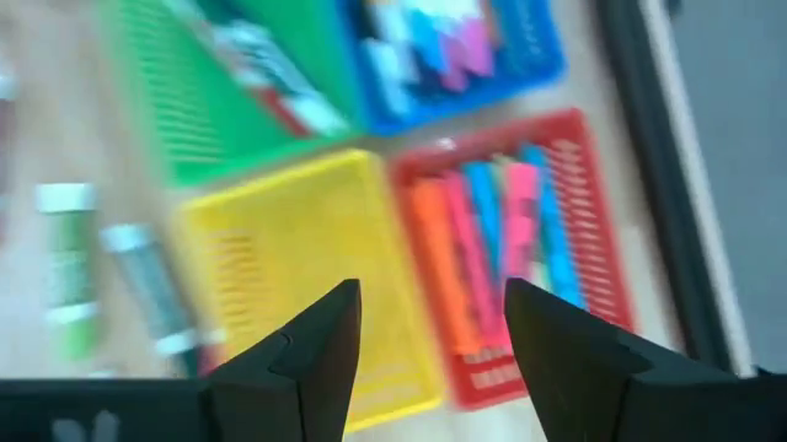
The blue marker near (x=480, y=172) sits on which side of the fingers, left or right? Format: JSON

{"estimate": "right"}

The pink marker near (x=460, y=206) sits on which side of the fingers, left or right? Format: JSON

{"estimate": "right"}

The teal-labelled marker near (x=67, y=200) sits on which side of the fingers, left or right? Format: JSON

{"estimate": "left"}

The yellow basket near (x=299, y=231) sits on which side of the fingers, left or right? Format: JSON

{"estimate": "left"}

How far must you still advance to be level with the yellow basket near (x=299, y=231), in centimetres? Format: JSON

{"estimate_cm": 15.6}

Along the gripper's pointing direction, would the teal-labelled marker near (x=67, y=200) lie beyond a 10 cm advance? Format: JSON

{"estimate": true}

